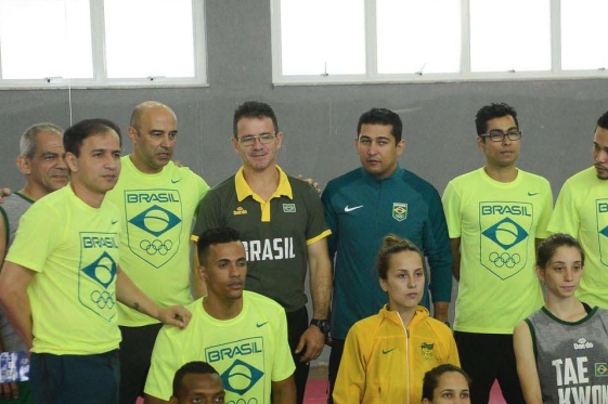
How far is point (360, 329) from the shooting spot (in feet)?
16.2

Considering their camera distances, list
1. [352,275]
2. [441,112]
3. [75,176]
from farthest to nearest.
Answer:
[441,112] > [352,275] > [75,176]

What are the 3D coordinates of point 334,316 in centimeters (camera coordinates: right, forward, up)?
(15, 555, -55)

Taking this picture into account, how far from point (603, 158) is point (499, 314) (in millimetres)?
854

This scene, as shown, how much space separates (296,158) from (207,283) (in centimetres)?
591

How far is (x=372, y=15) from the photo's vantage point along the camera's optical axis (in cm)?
1059

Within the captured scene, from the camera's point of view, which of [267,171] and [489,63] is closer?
[267,171]

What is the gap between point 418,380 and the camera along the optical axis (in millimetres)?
4825

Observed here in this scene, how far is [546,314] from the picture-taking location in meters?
4.90

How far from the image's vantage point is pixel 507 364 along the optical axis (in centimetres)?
529

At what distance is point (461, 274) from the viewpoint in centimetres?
556

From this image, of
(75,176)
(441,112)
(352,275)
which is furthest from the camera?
(441,112)

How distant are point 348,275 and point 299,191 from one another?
48 centimetres

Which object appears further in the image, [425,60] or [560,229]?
[425,60]

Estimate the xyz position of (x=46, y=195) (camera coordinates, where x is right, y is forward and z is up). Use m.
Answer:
(-1.04, 4.79, 0.02)

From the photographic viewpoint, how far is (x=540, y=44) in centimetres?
1079

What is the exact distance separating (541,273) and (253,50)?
19.1 ft

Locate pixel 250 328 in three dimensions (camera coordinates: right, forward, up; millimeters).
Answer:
(-209, 4615, -503)

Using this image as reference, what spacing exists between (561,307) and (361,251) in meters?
1.03

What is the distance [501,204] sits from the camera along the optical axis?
539 cm

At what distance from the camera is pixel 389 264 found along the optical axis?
4.90 meters

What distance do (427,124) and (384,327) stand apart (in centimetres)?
581

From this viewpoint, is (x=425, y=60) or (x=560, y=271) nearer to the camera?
(x=560, y=271)
